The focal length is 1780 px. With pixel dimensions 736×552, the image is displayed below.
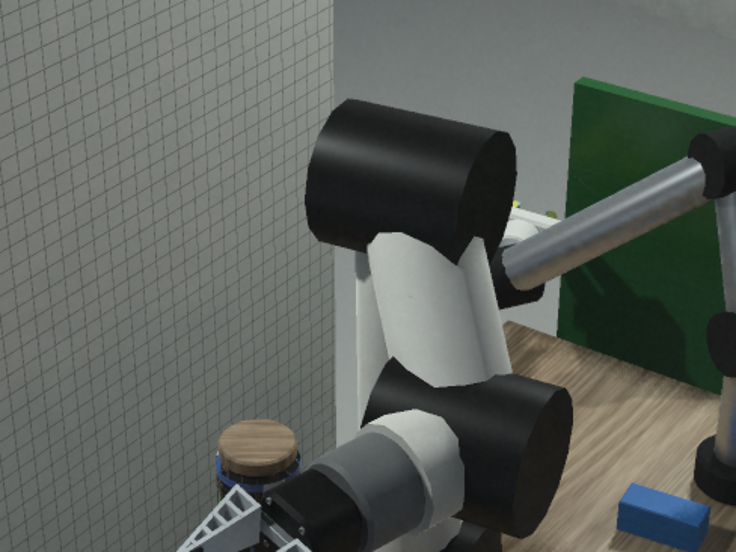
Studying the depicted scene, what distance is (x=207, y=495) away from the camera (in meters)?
2.03

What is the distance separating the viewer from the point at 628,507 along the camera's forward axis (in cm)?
164.1

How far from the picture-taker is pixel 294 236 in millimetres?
2018

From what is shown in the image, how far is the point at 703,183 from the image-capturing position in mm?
1602

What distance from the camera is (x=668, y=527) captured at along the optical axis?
1629 millimetres

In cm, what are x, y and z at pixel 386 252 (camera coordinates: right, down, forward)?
(1.3, -1.6, 123.9)

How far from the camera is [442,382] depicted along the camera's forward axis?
1.21 m

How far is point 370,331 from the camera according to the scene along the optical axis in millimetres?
1312

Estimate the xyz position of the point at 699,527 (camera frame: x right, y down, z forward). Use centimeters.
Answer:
(29.9, 22.7, 161.3)

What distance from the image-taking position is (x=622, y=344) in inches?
81.73

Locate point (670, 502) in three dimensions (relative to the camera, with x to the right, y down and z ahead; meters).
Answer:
(0.278, 0.209, 1.641)

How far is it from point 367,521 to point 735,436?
2.034ft

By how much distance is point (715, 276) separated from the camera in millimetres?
1960
